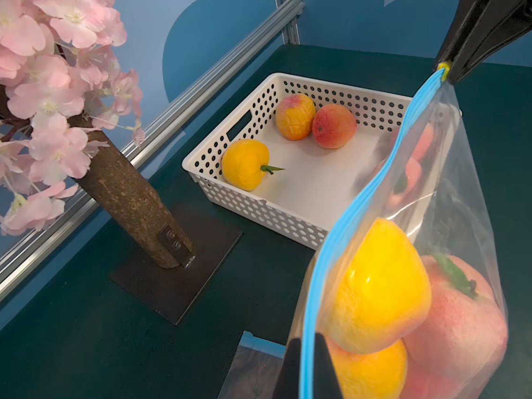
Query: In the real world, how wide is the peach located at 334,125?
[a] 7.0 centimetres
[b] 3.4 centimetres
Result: [a] 7.0 centimetres
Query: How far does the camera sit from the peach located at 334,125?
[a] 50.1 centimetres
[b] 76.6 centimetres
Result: [a] 50.1 centimetres
